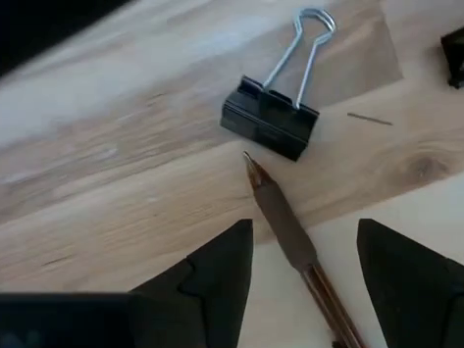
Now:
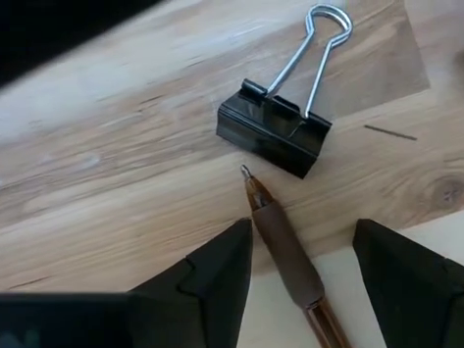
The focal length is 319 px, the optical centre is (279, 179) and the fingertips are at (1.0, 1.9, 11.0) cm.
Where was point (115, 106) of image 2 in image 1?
[128, 101]
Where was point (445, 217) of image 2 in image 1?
[418, 189]
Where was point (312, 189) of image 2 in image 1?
[304, 170]
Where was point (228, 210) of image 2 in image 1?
[232, 189]
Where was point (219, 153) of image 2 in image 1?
[223, 141]
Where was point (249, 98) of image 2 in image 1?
[248, 92]
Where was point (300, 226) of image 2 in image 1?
[295, 201]
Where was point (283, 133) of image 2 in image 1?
[277, 123]
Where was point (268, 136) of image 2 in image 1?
[265, 126]
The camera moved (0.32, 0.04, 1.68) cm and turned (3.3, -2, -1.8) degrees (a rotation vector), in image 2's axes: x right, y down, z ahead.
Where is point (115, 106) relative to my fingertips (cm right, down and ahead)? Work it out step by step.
Match in image 1: (128, 101)
Lens distortion: small
With the camera's turn undone = (128, 101) rotated by (-3.3, 2, 1.8) degrees = (145, 117)
Parallax in x = 145 - 115 = 30 px
Pixels from centre = 145 - 279 = -134 px
Depth = (focal length · move right - pixels from centre · move ahead) / parallax = (319 · 0.32 - (-134) · 1.68) / 30 = (102.08 - (-225.12)) / 30 = 327.2 / 30 = 10.9 cm
Right of the camera = (x - centre x) · depth / focal length = (115 - 279) · 10.9 / 319 = -5.6 cm
Down from the camera = (y - centre y) · depth / focal length = (106 - 179) · 10.9 / 319 = -2.5 cm
From the fingertips = (right, down, depth) - fingertips = (-5.6, -2.5, 10.9) - (1.0, 1.9, 11.0) = (-6.6, -4.4, -0.1) cm
If I closed now, would that point be between the fingertips? no
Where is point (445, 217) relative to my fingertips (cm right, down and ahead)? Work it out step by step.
Match in image 1: (418, 189)
Lens distortion: small
With the camera's turn undone = (418, 189) rotated by (-3.3, 2, 1.8) degrees = (431, 212)
Parallax in x = 431 - 445 = -14 px
Pixels from centre = 431 - 279 = 152 px
Depth = (focal length · move right - pixels from centre · move ahead) / parallax = (319 · 0.32 - 152 · 1.68) / (-14) = (102.08 - 255.36) / (-14) = -153.28 / (-14) = 10.9 cm
Right of the camera = (x - centre x) · depth / focal length = (445 - 279) · 10.9 / 319 = 5.7 cm
Down from the camera = (y - centre y) · depth / focal length = (217 - 179) · 10.9 / 319 = 1.3 cm
From the fingertips = (right, down, depth) - fingertips = (5.7, 1.3, 10.9) - (1.0, 1.9, 11.0) = (4.7, -0.6, -0.1) cm
If I closed now, would that point be between the fingertips? maybe
